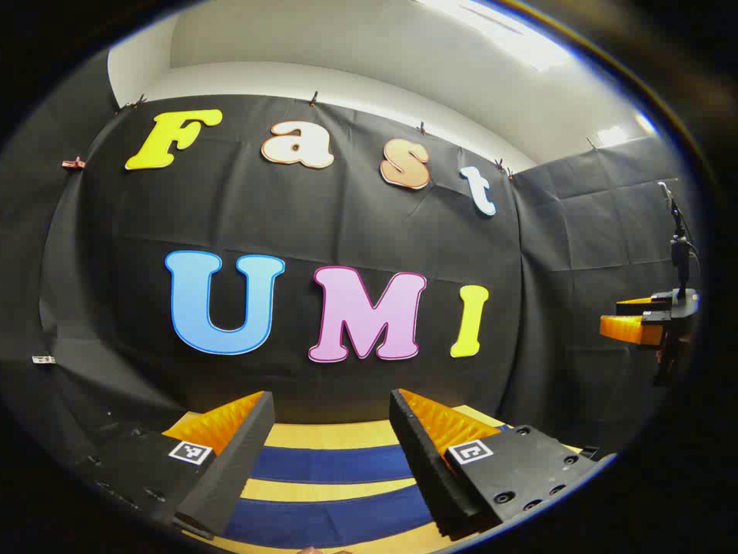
The spot at (x=357, y=145) lies at roughly 716 millimeters from the camera.
The spot at (x=362, y=378) lies at roughly 689 millimeters from the camera.
The spot at (x=174, y=299) lies at roughly 512 millimeters from the camera.
The spot at (x=134, y=292) lies at roughly 462 millimeters from the camera.
